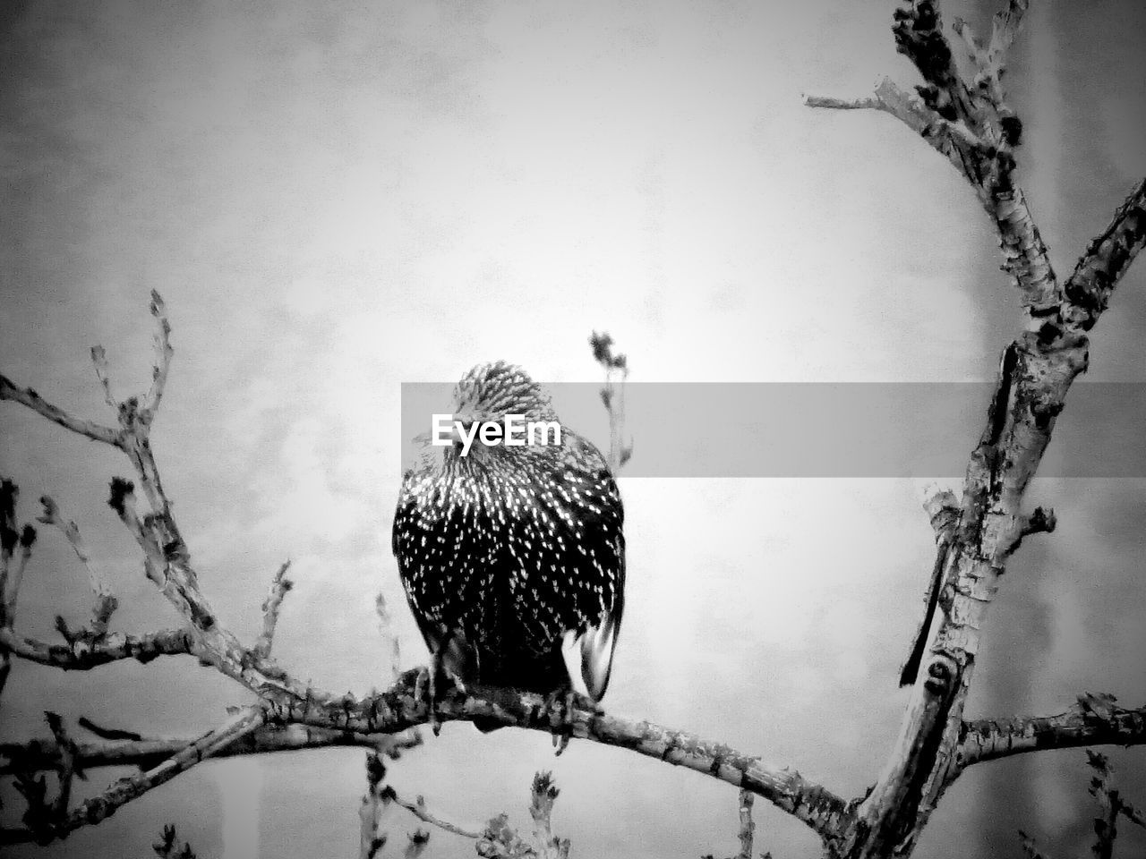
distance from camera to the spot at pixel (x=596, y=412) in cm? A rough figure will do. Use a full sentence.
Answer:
The camera sees the spot at pixel (x=596, y=412) at a depth of 41 cm.
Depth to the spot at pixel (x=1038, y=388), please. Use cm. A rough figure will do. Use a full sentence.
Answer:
The spot at pixel (x=1038, y=388) lies at roughly 33 cm from the camera.
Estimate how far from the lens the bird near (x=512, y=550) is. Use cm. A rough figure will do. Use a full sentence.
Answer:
The camera depth at the bird near (x=512, y=550) is 37 cm.
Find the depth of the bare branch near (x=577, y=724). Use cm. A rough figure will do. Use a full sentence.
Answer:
The bare branch near (x=577, y=724) is at a depth of 37 cm.
